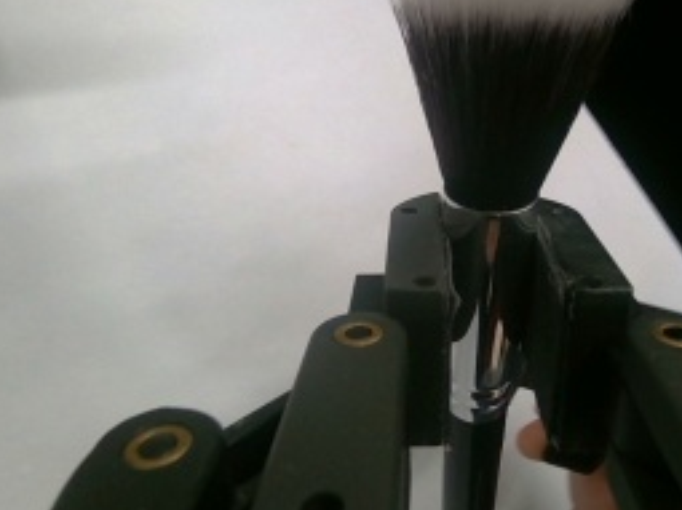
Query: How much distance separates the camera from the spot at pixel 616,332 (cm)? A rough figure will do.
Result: 7 centimeters
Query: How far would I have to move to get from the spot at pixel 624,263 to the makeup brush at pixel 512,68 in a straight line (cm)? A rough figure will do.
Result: 35 centimeters
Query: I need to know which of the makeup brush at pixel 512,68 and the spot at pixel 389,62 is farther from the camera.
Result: The spot at pixel 389,62
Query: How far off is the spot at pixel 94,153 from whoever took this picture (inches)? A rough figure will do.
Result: 8 inches
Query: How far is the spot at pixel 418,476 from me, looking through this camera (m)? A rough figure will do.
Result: 0.22 meters
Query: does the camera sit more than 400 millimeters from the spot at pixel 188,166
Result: Nope
